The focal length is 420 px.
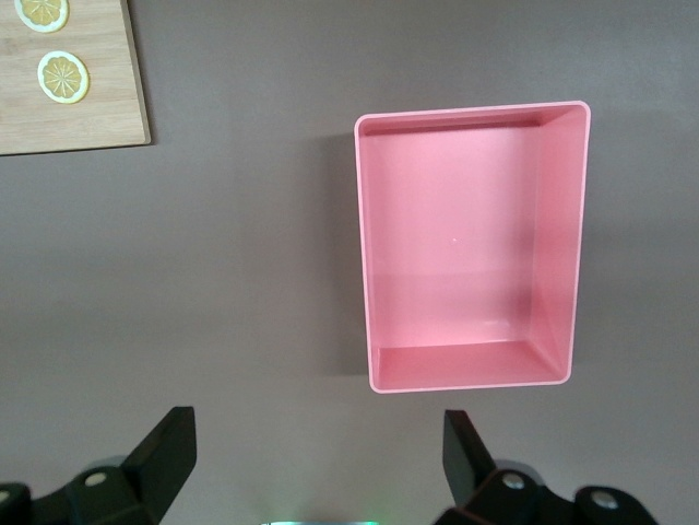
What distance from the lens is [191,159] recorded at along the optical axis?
54.4cm

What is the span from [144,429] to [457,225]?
56.0 centimetres

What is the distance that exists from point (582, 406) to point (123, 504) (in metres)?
0.68

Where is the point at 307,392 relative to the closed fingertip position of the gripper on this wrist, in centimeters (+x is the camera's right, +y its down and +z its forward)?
(-5.6, 13.0, 46.3)

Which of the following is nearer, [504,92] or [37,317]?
[504,92]

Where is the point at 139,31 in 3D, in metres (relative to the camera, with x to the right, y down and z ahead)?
(-0.257, -0.281, 0.506)

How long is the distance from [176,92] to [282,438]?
510 mm

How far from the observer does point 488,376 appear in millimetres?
519

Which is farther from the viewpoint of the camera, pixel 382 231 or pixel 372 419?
pixel 372 419

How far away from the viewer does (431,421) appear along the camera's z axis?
0.64m

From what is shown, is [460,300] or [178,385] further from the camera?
[178,385]

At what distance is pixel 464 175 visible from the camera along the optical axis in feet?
1.77

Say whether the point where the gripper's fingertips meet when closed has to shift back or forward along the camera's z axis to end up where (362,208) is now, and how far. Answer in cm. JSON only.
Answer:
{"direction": "forward", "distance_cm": 29.8}

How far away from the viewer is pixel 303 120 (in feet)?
1.74

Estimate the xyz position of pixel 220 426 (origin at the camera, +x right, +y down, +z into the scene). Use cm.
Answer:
(-20.3, 24.8, 64.6)

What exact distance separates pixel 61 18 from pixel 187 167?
21.4 centimetres

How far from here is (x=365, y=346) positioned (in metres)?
0.60

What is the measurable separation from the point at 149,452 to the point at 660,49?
0.65 meters

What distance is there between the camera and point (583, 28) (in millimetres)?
494

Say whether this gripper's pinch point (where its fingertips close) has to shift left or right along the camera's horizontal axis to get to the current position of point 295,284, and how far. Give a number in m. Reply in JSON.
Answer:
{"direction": "left", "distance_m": 0.068}

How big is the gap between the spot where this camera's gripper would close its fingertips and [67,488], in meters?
0.09

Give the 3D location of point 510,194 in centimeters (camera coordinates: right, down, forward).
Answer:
(20.5, -9.1, 54.5)

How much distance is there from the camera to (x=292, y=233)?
1.858 feet

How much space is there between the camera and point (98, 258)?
581 millimetres

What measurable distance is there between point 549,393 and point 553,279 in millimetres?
201

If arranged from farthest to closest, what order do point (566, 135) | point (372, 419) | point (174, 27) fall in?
point (372, 419) > point (174, 27) > point (566, 135)

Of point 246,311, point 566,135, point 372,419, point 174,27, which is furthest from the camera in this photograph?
point 372,419
